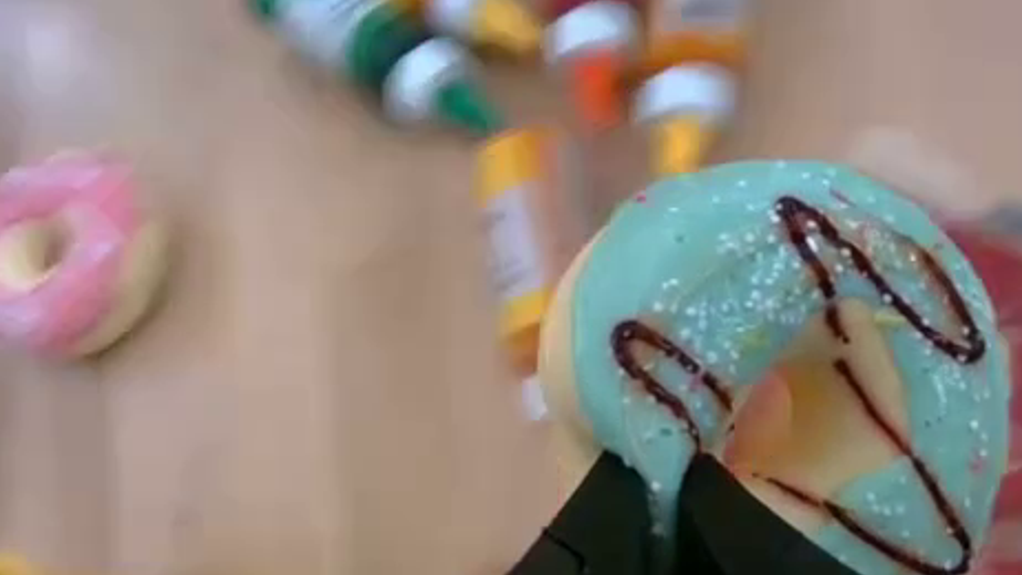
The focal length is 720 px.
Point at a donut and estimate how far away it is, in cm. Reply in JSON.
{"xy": [58, 248], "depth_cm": 27.2}
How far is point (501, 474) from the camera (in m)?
0.246
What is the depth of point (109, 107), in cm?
31.5
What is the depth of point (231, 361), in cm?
27.6
